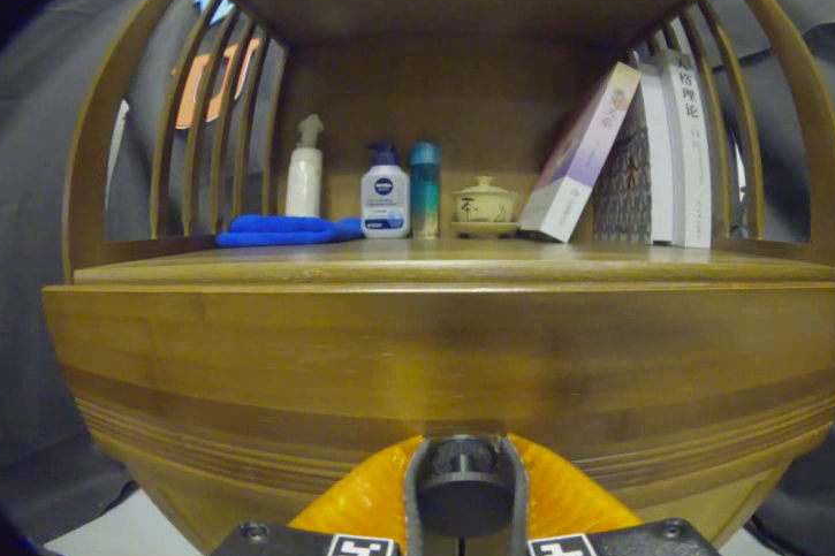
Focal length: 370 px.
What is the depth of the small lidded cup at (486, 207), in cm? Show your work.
True span ≈ 7.1 cm
Opposite edges: (455, 207), (516, 207)
Apparent span = 516 - 455 = 61 px
Depth = focal length × true span / apparent span = 370 × 7.1 / 61 = 43.1 cm
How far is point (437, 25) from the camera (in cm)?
41.9
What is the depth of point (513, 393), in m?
0.15
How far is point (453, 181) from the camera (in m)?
0.50
